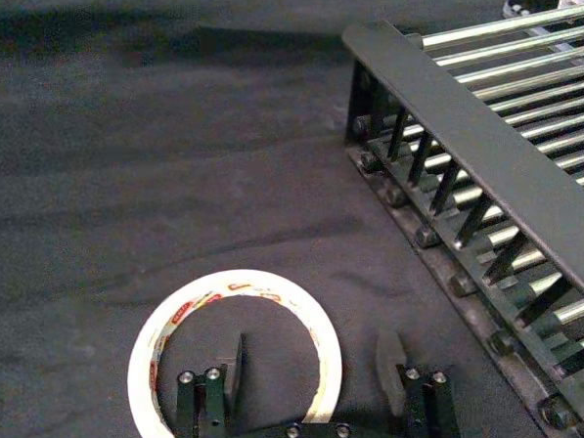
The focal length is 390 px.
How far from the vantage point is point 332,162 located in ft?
0.868

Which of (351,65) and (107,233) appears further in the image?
(351,65)

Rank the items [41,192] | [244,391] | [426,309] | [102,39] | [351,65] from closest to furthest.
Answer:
[244,391] < [426,309] < [41,192] < [351,65] < [102,39]

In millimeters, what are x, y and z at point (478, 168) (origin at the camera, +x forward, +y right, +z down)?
(132, 65, -17)

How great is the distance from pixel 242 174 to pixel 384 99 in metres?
0.102

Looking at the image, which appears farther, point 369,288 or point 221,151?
point 221,151

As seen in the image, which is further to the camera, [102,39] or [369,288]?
[102,39]

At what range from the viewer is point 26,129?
29.2cm

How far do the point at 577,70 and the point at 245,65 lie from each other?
266 millimetres

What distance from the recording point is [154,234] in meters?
0.227

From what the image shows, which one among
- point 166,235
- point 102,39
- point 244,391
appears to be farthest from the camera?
point 102,39

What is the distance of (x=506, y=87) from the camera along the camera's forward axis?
27.4 cm

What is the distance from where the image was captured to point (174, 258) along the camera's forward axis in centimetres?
21.5

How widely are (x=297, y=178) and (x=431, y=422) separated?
0.162 meters

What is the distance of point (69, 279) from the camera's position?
208 millimetres

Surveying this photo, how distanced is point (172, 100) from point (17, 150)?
11.7cm

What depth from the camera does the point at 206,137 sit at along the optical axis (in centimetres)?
28.4

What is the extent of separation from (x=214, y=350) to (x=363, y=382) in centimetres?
7.1

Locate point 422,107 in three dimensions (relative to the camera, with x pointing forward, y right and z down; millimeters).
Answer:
(155, 52, -45)

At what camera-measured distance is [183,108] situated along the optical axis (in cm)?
30.8

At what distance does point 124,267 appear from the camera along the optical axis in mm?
212

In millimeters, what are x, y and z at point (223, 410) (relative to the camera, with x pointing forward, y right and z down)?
(143, -26, 72)
